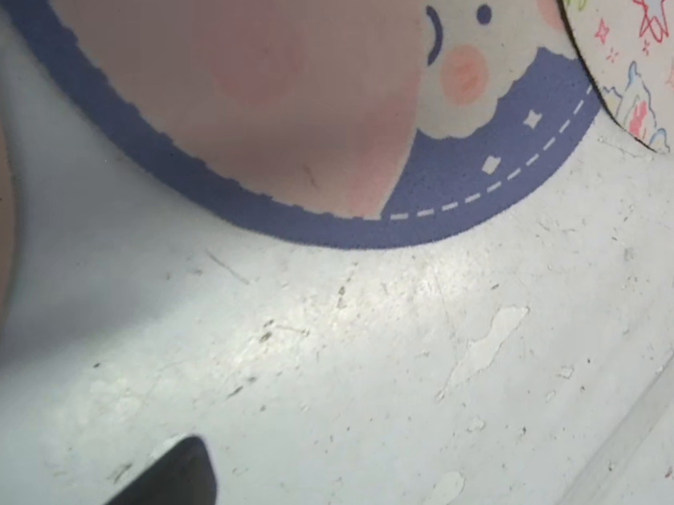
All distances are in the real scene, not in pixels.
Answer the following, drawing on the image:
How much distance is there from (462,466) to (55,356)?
0.385 ft

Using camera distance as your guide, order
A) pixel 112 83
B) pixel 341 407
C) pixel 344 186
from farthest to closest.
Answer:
pixel 341 407 > pixel 344 186 > pixel 112 83

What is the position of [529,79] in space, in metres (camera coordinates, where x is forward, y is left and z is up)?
(0.149, -0.057, 0.048)

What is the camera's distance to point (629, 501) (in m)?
0.23

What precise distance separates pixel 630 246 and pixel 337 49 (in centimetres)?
12.9

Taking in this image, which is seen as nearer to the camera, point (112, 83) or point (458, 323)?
point (112, 83)

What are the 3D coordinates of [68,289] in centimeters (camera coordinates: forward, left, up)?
(13.1, 5.1, -0.5)

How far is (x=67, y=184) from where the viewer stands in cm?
12.4

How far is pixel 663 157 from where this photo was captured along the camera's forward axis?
0.588 feet

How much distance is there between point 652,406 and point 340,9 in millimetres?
197

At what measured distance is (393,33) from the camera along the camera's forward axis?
0.437 ft

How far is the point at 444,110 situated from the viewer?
144mm

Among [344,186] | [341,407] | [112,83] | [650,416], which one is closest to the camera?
[112,83]

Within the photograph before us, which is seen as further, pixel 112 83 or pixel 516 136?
pixel 516 136

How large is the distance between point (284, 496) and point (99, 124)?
9.9 cm

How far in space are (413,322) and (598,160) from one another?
0.08m

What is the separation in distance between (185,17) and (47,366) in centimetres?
7.2

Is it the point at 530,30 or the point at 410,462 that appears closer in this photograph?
the point at 530,30

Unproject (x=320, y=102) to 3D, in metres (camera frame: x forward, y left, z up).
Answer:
(0.133, 0.003, 0.034)

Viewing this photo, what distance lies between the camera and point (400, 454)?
0.567 feet

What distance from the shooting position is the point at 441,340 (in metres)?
0.17

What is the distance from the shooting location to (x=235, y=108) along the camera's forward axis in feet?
0.42

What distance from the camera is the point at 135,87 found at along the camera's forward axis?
0.399 ft
